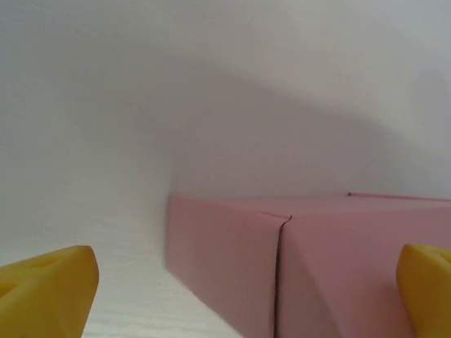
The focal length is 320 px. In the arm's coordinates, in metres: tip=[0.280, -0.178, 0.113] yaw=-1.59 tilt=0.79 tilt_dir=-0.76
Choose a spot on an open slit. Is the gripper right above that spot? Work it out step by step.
Open slit: at (277, 272)
Going straight down, the gripper lands at: (148, 219)
Gap right in the image: about 0.009 m
Gap up in the image: about -0.005 m
Image right, in the arm's axes = (cos(yaw), sin(yaw)) = (cos(-1.59), sin(-1.59)) = (-0.019, -1.000)
Image up, in the arm's axes = (-sin(yaw), cos(yaw)) = (1.000, -0.019)
Move = gap right * image right + gap up * image up = 0.009 * (-0.019, -1.000) + (-0.005) * (1.000, -0.019) = (-0.005, -0.009) m
Goal = tip + move = (0.280, -0.178) + (-0.005, -0.009) = (0.275, -0.187) m
Distance to move = sqrt((-0.005)^2 + (-0.009)^2) = 0.010 m
Lined up (within 0.02 m)? 0.010 < 0.02, so yes
